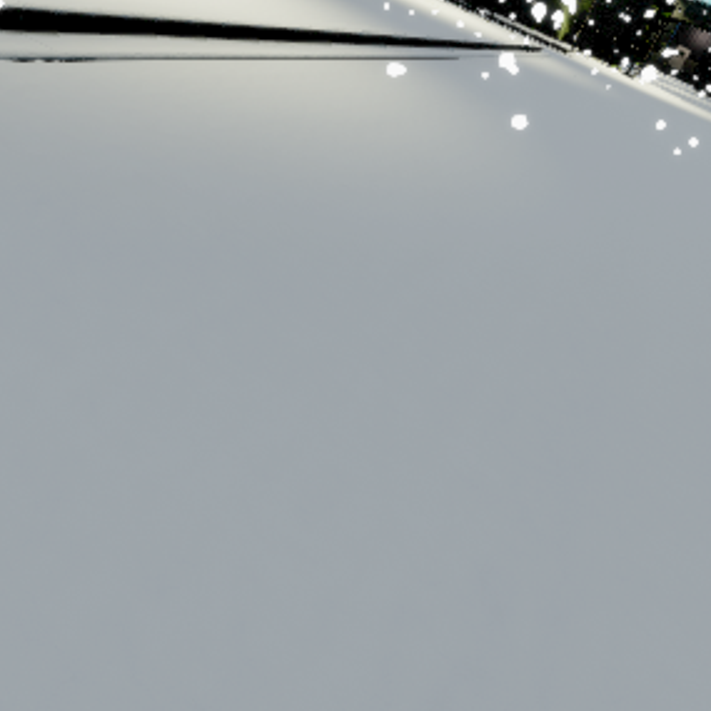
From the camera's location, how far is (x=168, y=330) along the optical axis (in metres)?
3.34

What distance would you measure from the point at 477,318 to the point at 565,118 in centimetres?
1189

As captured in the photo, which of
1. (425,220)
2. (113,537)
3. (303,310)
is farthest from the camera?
(425,220)

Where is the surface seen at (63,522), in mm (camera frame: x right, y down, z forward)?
(-820, 451, 2306)

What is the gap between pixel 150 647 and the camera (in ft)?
6.89

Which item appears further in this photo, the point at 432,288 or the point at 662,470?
the point at 432,288

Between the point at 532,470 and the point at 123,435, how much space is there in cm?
179

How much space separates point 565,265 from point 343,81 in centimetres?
456

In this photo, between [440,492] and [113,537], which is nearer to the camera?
[113,537]

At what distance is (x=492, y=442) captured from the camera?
3643 mm

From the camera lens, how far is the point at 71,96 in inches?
207

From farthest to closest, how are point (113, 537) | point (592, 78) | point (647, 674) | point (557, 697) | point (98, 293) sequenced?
point (592, 78) → point (98, 293) → point (647, 674) → point (557, 697) → point (113, 537)

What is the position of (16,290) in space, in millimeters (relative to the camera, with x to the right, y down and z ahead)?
(-1348, -272, 3135)

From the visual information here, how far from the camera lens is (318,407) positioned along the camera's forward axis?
10.8 ft

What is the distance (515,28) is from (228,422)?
4085 cm

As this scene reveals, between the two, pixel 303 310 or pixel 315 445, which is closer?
pixel 315 445

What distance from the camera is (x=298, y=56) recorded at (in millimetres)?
9583

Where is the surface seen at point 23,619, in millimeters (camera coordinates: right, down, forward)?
(-803, 622, 2017)

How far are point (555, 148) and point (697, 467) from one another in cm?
824

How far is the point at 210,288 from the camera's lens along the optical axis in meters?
3.77

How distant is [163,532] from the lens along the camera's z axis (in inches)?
95.2

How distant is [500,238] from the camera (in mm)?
6421

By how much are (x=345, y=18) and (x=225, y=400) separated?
11.8 metres
